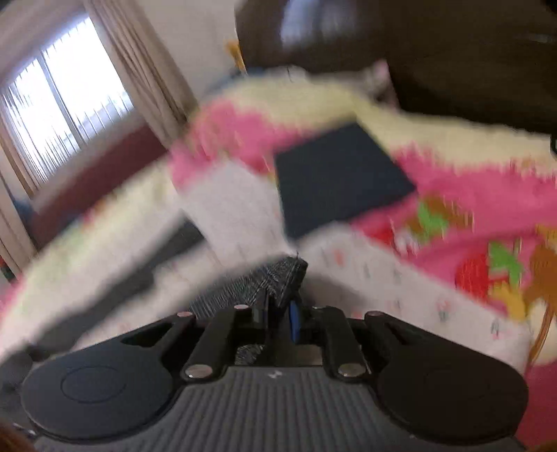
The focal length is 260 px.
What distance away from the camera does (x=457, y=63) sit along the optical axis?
1.023 ft

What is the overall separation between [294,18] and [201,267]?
0.875 metres

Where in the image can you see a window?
(65, 104)

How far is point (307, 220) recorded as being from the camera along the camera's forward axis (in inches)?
10.78

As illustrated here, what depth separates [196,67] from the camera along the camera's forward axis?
182.1 centimetres

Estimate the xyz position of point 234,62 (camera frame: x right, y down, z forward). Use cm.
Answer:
(-34.8, -145.9, 184.4)

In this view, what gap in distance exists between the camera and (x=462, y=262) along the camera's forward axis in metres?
0.157

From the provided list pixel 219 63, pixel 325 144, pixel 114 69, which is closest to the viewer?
pixel 325 144

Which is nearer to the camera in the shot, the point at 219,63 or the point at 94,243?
the point at 94,243

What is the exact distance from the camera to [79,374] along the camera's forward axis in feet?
0.143

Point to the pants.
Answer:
(282,278)

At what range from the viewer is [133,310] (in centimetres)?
27.5

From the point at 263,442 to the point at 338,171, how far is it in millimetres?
311

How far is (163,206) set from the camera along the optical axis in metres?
0.531

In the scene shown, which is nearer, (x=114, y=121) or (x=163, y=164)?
(x=163, y=164)

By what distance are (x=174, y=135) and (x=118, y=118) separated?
0.566 meters

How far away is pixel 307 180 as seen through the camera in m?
0.322

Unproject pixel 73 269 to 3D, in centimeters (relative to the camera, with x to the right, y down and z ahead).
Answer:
(-49.8, 8.9, 49.5)

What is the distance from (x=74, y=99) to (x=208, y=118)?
2.120m
